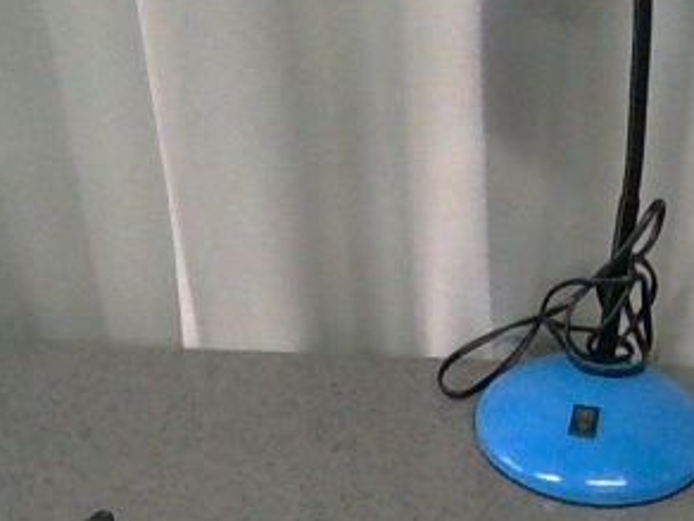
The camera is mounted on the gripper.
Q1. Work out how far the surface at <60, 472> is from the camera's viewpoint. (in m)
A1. 0.546 m from the camera.

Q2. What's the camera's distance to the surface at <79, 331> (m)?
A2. Depth: 0.710 m.

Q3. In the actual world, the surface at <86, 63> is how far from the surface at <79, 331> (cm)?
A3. They're about 20.4 cm apart.

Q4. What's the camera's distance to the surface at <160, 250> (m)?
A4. Roughly 0.659 m from the viewpoint.

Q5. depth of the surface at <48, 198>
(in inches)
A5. It's 26.1 in away.

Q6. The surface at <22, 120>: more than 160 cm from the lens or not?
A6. No.

